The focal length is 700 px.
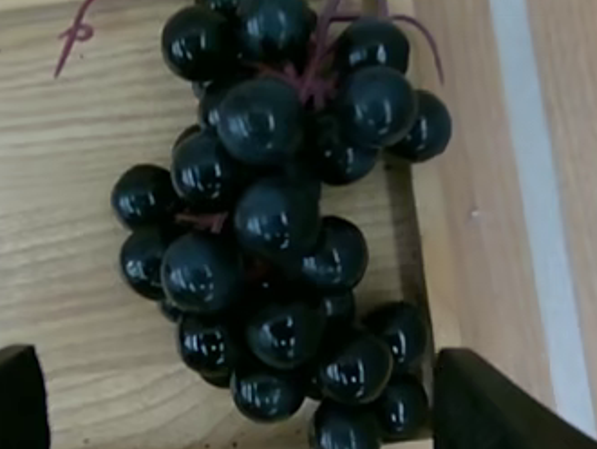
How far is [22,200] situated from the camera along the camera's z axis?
0.754ft

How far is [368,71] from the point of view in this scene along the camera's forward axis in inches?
6.86

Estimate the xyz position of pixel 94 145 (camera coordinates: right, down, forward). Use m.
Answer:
(-0.066, -0.026, 0.228)

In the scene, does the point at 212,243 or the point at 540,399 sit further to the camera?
the point at 540,399

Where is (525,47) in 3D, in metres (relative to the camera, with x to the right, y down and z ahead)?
(0.076, -0.059, 0.229)

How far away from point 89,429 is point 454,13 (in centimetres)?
18.1

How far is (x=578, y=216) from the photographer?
0.753ft

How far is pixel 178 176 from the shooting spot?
0.181m

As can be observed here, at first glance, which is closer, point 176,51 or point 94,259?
point 176,51

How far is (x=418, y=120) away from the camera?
0.189 metres

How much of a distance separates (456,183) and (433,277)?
0.125ft

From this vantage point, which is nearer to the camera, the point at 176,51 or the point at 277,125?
the point at 277,125

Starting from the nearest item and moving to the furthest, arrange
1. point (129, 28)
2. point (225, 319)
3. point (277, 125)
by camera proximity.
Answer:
point (277, 125) < point (225, 319) < point (129, 28)

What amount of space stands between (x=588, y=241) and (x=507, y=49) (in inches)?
2.73

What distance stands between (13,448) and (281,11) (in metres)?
0.121

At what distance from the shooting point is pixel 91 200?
229mm

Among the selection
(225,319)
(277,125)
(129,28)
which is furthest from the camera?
(129,28)

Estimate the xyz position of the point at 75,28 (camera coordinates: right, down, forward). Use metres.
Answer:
(-0.063, -0.055, 0.195)

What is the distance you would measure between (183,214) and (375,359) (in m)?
0.066

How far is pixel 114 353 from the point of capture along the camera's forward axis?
0.230 meters

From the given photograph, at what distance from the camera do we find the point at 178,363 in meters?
0.229

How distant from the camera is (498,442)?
0.087 meters

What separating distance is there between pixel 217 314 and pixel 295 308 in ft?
0.067
